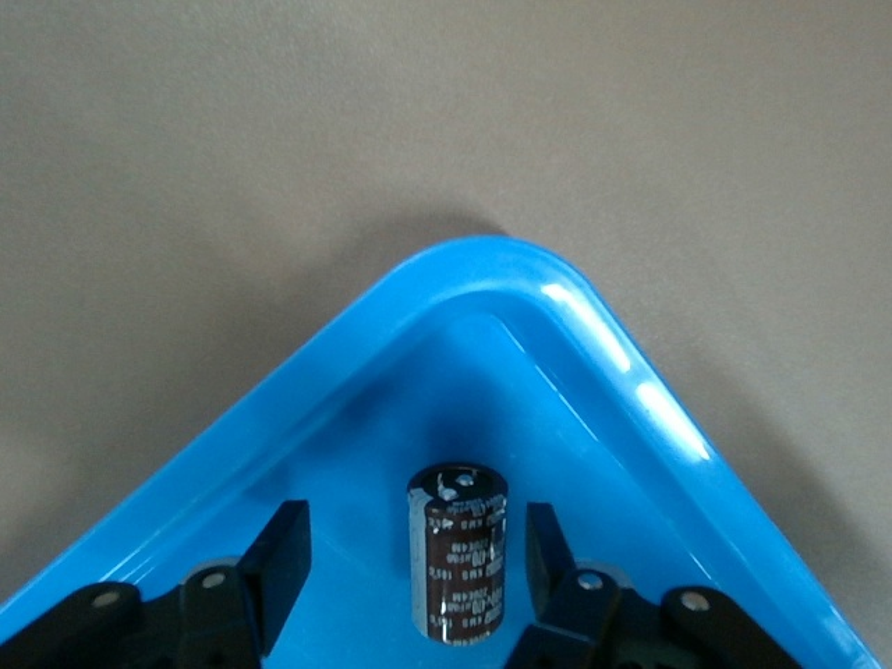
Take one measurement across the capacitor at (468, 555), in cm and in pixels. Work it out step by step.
Actual size ≈ 2.7 cm
Endpoints: (410, 555), (505, 555)
Size in pixels = 505 - 410 = 95 px
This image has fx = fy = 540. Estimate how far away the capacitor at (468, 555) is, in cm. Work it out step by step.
Distance = focal length * actual size / size in pixels = 540 * 2.7 / 95 = 15.3 cm
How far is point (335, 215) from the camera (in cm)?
15.6
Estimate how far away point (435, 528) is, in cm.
14.9
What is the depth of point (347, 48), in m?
0.146
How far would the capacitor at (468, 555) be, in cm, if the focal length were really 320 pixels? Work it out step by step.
Distance = focal length * actual size / size in pixels = 320 * 2.7 / 95 = 9.1 cm
